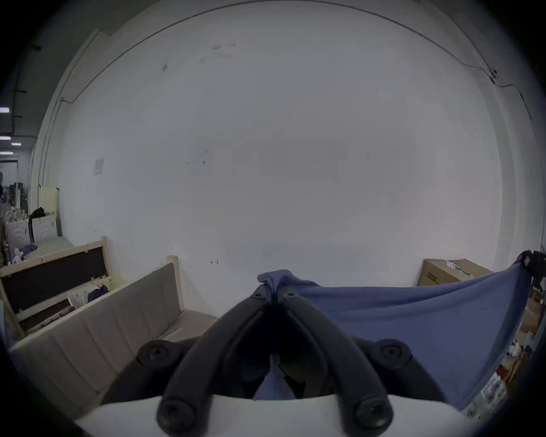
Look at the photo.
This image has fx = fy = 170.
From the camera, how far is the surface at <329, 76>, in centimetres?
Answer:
Looks like 68.1 cm.
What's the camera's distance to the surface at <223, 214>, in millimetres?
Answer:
About 840 mm.
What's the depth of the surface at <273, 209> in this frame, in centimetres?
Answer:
It's about 80.7 cm away.
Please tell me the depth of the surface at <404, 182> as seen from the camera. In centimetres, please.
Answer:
About 70.6 cm.
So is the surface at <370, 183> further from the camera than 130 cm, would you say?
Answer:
no
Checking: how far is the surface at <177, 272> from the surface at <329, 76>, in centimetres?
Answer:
About 148.5 cm.
